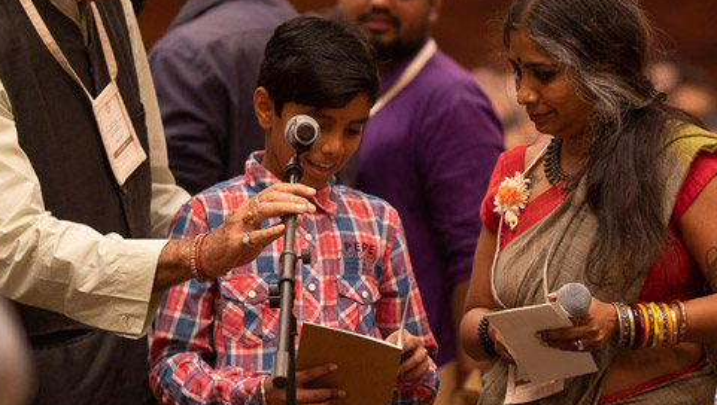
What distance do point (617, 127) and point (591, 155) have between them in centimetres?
11

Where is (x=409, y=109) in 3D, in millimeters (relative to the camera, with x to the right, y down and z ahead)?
(126, -231, 7242)

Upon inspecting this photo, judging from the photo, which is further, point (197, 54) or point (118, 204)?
point (197, 54)

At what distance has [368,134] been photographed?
7302mm

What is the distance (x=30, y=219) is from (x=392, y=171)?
210cm

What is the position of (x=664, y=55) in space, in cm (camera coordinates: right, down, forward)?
(60, -29, 570)

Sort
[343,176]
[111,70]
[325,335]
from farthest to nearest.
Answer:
[343,176] > [111,70] > [325,335]

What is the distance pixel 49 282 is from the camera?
512 centimetres

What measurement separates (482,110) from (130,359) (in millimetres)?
1770

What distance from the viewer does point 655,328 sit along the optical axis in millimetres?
5076

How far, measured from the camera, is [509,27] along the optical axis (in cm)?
558

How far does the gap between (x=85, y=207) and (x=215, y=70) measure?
1264mm

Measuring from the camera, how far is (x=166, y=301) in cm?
553

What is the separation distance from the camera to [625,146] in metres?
5.28

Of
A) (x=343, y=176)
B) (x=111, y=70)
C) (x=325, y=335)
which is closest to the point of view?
(x=325, y=335)

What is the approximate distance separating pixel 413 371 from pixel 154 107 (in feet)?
4.08

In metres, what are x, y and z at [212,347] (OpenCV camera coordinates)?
(-0.28, 0.27, 5.52)

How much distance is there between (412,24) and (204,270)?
2.63 m

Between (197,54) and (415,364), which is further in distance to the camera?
(197,54)

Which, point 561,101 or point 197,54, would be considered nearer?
point 561,101

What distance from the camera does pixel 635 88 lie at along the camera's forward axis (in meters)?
5.44

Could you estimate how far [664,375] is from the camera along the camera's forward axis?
531 centimetres

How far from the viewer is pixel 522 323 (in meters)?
5.09
